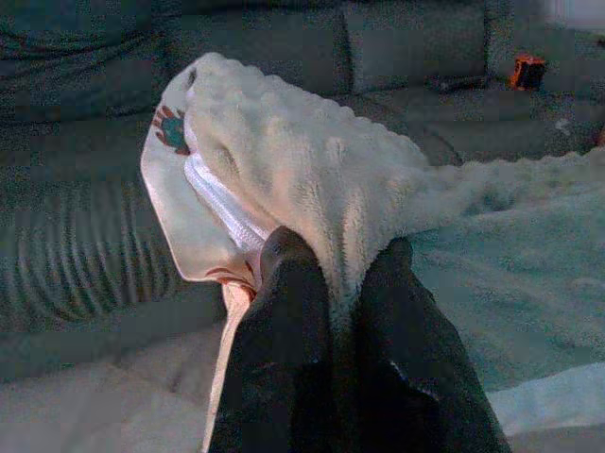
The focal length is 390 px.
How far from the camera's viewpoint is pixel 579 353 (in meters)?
0.095

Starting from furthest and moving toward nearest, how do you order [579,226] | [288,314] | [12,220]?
[12,220] > [579,226] > [288,314]

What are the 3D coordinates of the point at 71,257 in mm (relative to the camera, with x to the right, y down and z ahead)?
(-362, 48, 589)

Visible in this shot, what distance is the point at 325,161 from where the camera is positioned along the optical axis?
0.093 m

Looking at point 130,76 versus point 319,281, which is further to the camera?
point 130,76

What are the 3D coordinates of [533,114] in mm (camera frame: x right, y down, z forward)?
(604, -296, 1012)

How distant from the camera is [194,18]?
978mm

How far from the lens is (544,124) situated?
0.959m

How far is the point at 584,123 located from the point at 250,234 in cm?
111.9

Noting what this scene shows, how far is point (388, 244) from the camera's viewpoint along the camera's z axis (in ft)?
0.262

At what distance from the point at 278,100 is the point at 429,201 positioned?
7.3 cm

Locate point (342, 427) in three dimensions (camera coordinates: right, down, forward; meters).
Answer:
(0.006, 0.035, 0.067)

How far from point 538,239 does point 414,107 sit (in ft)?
3.289

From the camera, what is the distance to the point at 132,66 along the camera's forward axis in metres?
0.942

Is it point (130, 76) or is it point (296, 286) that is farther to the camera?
point (130, 76)

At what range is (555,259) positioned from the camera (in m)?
0.111

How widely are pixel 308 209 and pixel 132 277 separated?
2.047ft

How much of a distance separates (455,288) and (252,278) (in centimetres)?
6.3

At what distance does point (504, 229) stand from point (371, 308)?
0.068 meters

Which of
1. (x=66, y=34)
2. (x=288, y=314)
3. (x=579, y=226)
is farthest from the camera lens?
(x=66, y=34)

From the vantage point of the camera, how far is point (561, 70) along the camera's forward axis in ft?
3.701

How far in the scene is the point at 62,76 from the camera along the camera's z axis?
88.3 cm
